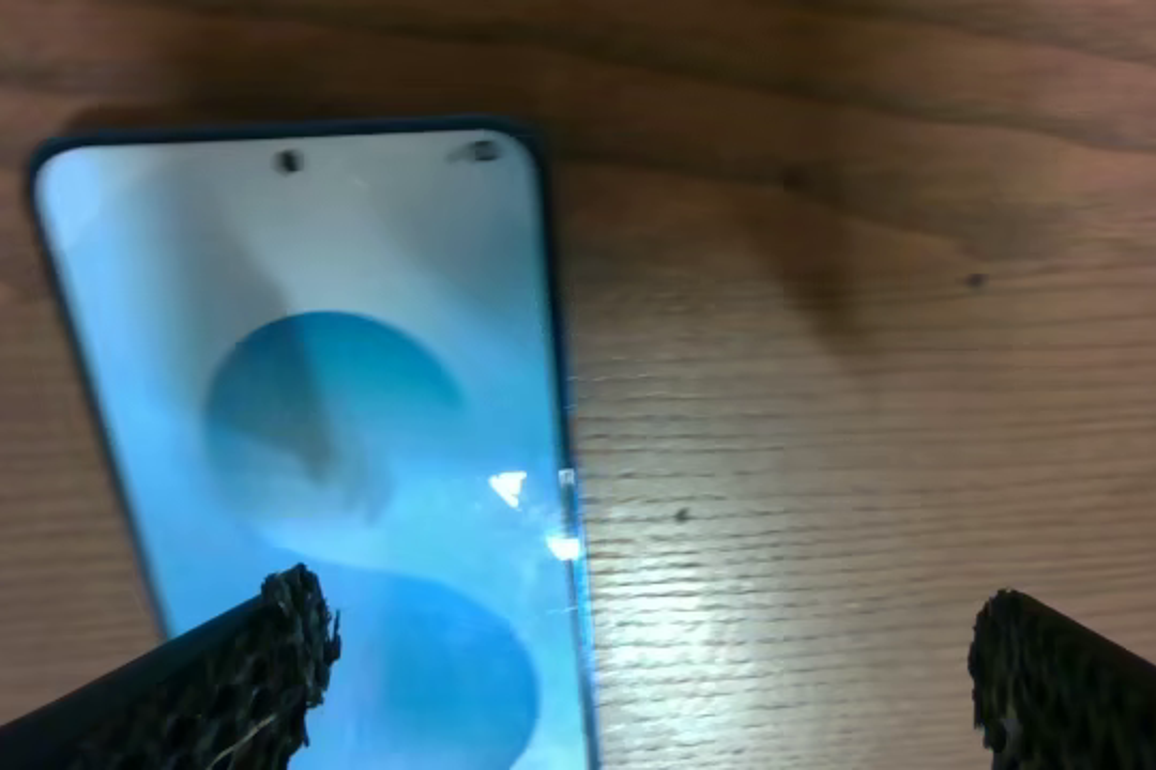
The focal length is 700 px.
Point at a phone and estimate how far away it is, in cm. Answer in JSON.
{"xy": [300, 268], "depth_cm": 10.8}
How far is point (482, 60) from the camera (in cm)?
11.1
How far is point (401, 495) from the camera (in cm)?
12.1
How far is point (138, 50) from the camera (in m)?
0.105
